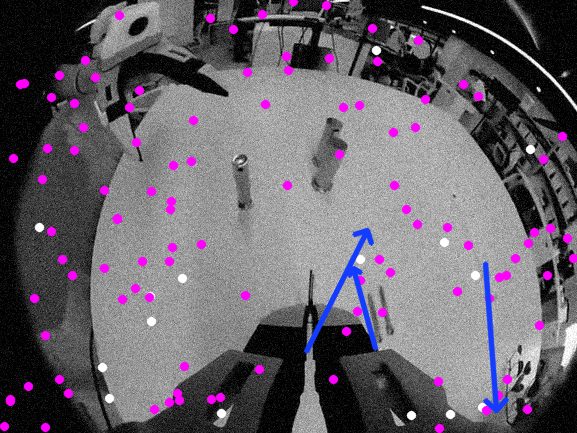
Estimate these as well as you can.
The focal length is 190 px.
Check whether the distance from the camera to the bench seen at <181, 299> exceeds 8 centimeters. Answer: yes
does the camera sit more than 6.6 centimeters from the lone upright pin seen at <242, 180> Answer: yes
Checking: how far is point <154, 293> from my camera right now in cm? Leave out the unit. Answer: 13.4
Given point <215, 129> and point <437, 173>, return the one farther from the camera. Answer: point <437, 173>
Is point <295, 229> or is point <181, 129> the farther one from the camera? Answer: point <181, 129>
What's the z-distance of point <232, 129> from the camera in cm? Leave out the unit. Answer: 25.0
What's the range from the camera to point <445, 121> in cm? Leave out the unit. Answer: 51.8
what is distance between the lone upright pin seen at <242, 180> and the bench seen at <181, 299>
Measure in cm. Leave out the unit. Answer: 12.1
